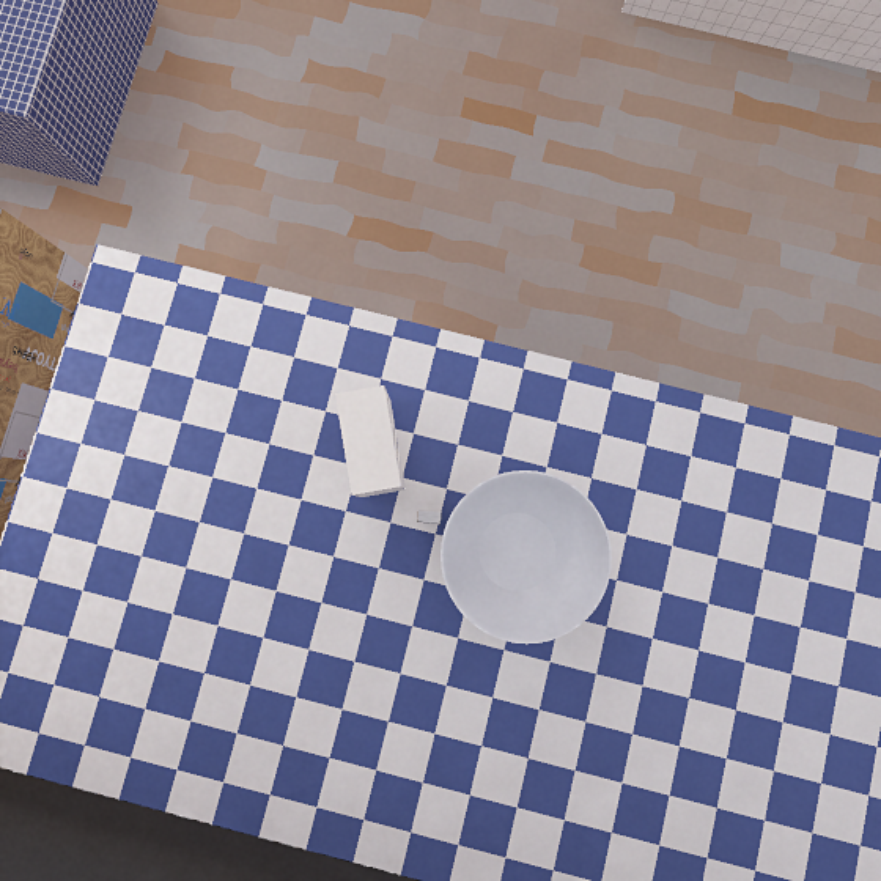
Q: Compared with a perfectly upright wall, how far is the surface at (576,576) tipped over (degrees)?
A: 42
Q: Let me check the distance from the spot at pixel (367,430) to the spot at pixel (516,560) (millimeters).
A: 232
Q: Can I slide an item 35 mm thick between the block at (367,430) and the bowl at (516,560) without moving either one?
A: yes
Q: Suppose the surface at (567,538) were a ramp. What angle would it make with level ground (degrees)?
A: 39
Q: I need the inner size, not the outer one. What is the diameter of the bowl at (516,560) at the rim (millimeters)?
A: 173
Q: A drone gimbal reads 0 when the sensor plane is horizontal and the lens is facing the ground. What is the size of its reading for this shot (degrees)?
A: 6
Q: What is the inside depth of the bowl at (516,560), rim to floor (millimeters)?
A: 76
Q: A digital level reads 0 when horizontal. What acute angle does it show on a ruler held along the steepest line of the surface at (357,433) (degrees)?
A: 0
